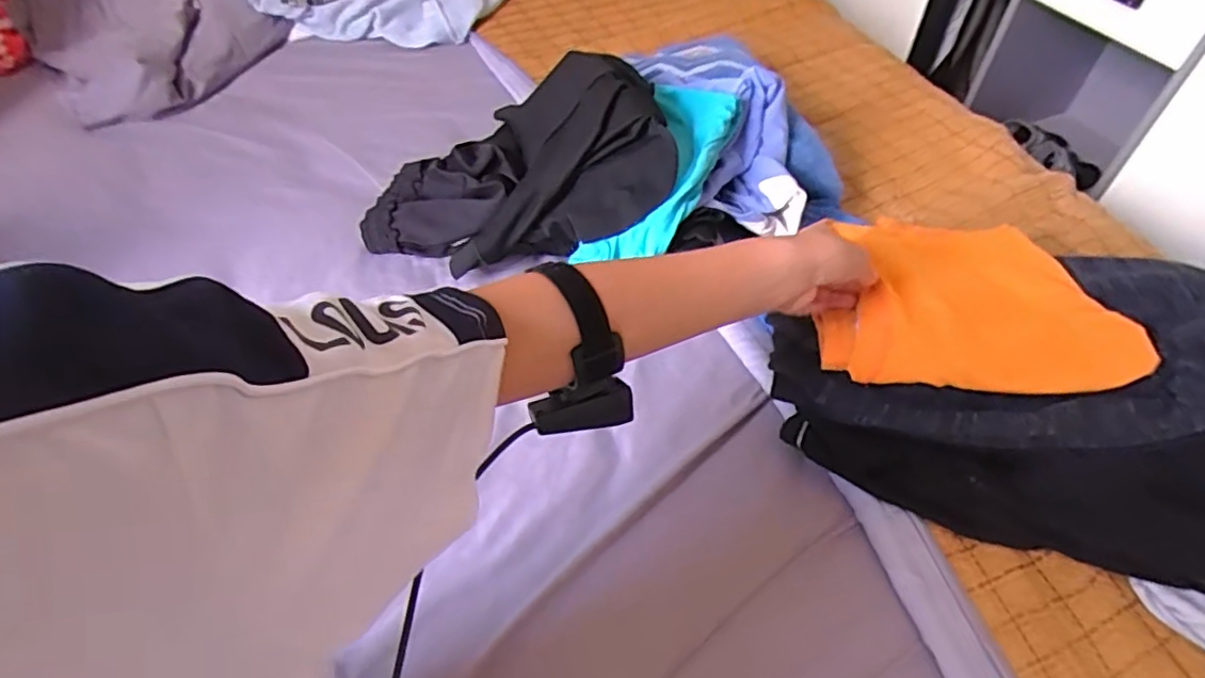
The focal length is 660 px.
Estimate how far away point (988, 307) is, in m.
0.59
